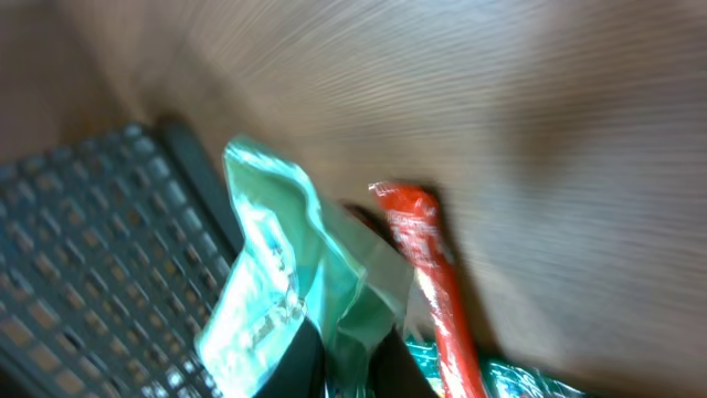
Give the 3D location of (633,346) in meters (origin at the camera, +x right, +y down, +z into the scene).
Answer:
(0.103, 0.054, 0.129)

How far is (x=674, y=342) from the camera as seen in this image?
0.12 m

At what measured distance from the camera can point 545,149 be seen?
117 mm

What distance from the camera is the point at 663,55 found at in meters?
0.08

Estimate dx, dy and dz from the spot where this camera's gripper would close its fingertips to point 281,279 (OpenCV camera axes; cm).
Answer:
(-1.9, -1.3, 0.3)

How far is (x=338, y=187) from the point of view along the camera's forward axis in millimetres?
233

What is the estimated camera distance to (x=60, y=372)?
0.34 meters

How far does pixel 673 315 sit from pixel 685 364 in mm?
21

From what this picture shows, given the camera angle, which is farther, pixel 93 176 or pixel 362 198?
pixel 93 176

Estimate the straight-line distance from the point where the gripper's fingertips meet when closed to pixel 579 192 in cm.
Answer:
8.5

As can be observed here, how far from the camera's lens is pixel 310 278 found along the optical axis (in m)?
0.09

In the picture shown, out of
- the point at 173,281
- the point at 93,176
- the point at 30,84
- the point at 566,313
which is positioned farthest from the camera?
the point at 30,84

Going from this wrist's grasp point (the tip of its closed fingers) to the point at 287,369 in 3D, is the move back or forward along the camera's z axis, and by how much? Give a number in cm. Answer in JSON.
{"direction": "back", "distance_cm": 3.1}

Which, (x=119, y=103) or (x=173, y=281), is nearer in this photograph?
(x=173, y=281)

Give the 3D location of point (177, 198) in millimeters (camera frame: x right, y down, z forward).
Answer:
(-198, 1, 408)

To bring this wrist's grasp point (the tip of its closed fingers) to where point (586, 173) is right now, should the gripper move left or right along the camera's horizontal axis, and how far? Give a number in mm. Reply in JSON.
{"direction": "right", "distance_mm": 73}

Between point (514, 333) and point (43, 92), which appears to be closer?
point (514, 333)

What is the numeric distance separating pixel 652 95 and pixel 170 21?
33.4 centimetres

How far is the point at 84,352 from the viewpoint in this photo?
34.9 centimetres

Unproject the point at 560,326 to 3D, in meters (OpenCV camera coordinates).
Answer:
(0.089, 0.055, 0.151)

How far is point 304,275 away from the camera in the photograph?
0.286 ft

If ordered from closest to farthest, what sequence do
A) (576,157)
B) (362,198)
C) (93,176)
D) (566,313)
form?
(576,157) → (566,313) → (362,198) → (93,176)

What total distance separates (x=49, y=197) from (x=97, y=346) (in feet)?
0.51

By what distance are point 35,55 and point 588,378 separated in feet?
2.95

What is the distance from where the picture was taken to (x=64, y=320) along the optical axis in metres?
0.34

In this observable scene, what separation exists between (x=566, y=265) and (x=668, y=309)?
3.1 cm

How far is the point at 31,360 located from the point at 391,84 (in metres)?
0.40
